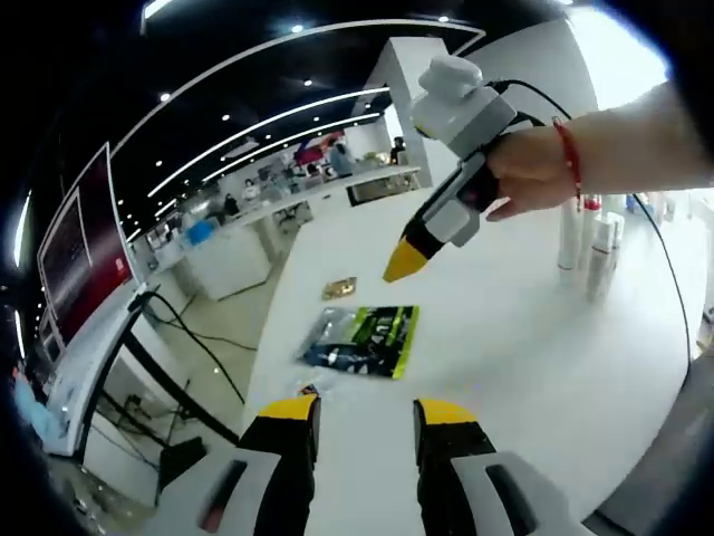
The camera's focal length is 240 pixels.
Q1. From where this photo was taken, how far away is pixel [242, 280]? Measure in feet. No need to be exact. Leave out the unit.
A1. 8

Q2. Is pixel [282, 97] nearer to the camera than pixel [252, 173], or the other way round?
A2. pixel [282, 97]

Q3. i need the depth for pixel [402, 203]
Measure in feet. No need to be exact. Leave out the unit.
A3. 3

Q4. What depth would a depth sensor at the camera report for pixel [176, 243]? Measure in feet. No need to be exact. Leave out the unit.
A4. 7

